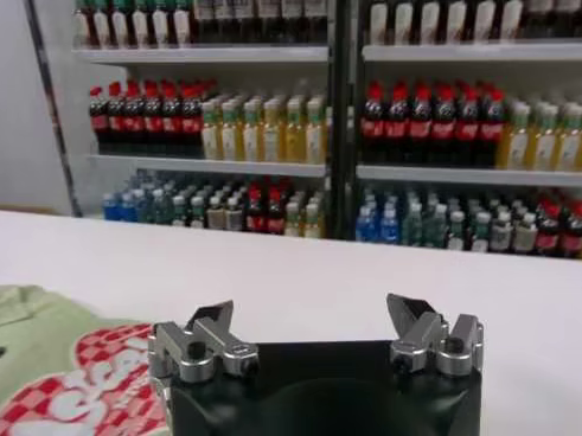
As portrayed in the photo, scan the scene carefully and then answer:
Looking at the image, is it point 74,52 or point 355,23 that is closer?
point 355,23

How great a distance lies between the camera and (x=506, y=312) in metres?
0.426

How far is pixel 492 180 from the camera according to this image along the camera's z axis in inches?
46.10

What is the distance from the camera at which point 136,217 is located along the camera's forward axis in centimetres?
149.8

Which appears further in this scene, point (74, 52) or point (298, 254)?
point (74, 52)

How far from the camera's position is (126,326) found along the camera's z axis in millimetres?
409

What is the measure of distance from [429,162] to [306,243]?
0.792 metres

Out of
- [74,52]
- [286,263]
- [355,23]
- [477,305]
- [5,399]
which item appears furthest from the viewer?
[74,52]

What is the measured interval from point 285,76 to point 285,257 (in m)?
1.138

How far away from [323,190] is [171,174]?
2.117 feet

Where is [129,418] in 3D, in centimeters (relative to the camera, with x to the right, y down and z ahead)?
(-12.6, 15.7, 30.7)

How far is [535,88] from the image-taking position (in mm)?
1373

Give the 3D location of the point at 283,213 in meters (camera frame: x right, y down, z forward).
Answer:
(-0.024, -0.015, 1.397)

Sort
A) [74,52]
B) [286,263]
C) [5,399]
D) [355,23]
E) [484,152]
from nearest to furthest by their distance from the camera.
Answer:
1. [5,399]
2. [286,263]
3. [355,23]
4. [484,152]
5. [74,52]

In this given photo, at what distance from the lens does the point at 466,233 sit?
1282 mm

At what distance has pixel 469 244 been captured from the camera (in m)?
1.279

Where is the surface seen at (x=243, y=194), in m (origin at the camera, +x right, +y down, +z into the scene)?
(-0.175, -0.086, 1.472)

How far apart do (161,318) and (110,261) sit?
0.169 meters

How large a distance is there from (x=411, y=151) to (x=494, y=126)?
0.813 feet

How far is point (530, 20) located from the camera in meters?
1.077

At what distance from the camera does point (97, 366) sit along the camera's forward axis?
35.8cm

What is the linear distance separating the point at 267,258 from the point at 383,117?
0.835 m

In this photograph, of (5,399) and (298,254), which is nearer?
(5,399)
